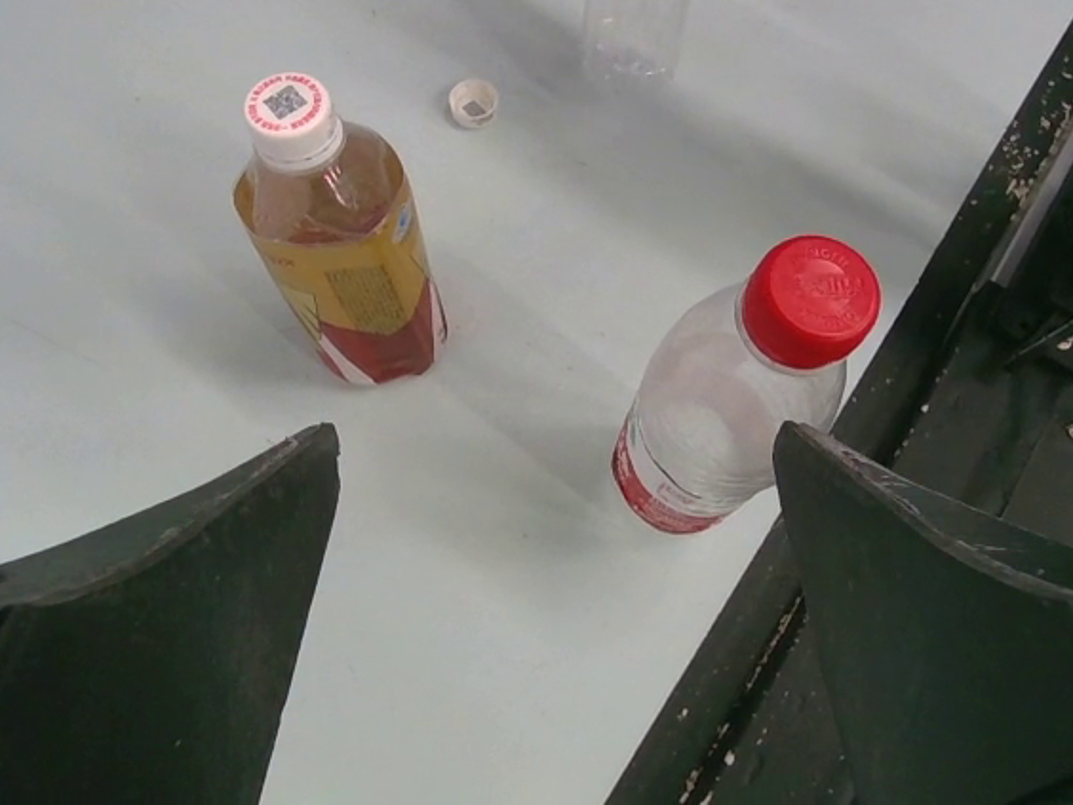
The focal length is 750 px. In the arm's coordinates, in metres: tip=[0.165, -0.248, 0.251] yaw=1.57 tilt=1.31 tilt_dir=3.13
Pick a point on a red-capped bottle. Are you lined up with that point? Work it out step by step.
Red-capped bottle: pixel (721, 415)
Going straight down, the gripper lands at: (545, 590)
Error right in the image ≈ 0.052 m
Error up in the image ≈ 0.030 m
Image right, in the arm's axes = (cos(yaw), sin(yaw)) = (cos(1.57), sin(1.57)) = (0.001, 1.000)
Image up, in the arm's axes = (-sin(yaw), cos(yaw)) = (-1.000, 0.001)
Move = error right × image right + error up × image up = 0.052 × (0.001, 1.000) + 0.030 × (-1.000, 0.001) = (-0.030, 0.052) m
Target = tip + move = (0.165, -0.248) + (-0.030, 0.052) = (0.135, -0.196) m
Length of the move = √((-0.030)² + 0.052²) = 0.060 m
Lined up (within 0.02 m)? 0.060 ≥ 0.02, so no
